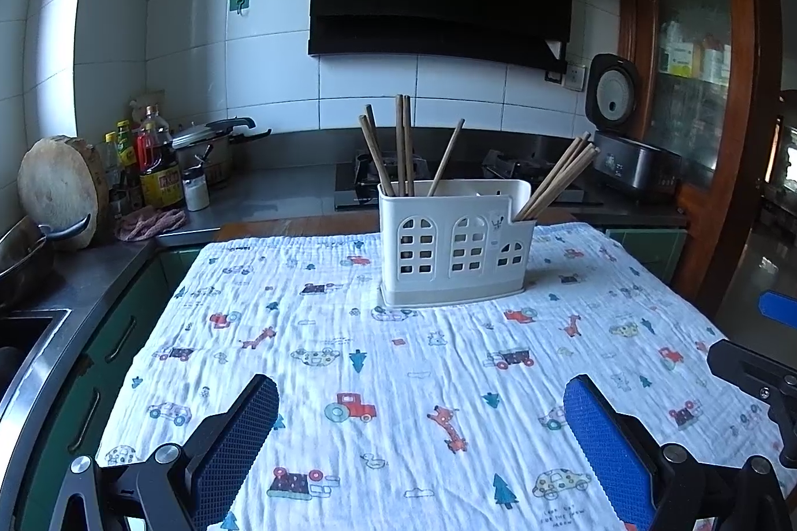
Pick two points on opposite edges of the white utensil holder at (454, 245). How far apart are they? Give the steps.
Actual size ≈ 15.8 cm
Opposite edges: (456, 179), (459, 303)
Size in pixels = sqrt((459 - 456)^2 + (303 - 179)^2) = 124 px
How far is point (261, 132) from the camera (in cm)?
106.5
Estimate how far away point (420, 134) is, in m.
1.17
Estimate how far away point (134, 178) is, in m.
0.70
